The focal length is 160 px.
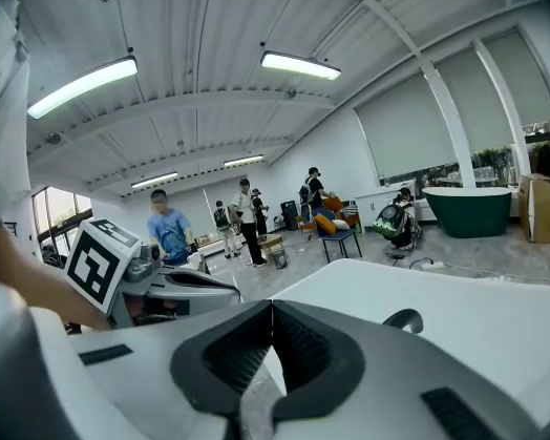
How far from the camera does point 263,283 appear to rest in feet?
7.519

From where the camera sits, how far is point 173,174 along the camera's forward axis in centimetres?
336.3

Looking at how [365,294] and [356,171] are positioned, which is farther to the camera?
[356,171]

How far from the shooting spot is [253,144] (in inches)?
152.51

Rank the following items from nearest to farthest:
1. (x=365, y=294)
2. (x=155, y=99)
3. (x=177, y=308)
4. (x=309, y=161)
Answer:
(x=177, y=308) < (x=365, y=294) < (x=155, y=99) < (x=309, y=161)

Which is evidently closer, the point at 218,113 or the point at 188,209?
the point at 218,113

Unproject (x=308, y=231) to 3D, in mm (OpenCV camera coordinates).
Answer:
(915, 321, 4342)

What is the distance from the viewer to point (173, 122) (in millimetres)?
2088

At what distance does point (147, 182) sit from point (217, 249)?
2.951 metres

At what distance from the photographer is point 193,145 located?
121.50 inches

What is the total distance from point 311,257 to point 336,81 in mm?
3149

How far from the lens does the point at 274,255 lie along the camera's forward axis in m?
2.692

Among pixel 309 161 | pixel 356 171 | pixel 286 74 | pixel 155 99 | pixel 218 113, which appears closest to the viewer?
pixel 155 99

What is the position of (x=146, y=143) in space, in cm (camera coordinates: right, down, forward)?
(-232.9, -139.8, 225.9)

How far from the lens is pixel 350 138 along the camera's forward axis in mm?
2985

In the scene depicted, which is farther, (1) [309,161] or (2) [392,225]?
(1) [309,161]

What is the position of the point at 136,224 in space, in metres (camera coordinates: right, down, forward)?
(-4.183, 0.119, 3.932)

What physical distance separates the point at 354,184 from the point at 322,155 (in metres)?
1.103

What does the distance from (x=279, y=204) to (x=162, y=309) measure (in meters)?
4.994

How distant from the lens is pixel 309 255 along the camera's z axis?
8.989 ft

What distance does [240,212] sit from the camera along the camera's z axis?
8.954ft

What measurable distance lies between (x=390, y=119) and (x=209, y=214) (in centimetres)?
506.3

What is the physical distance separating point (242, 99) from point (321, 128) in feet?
7.482
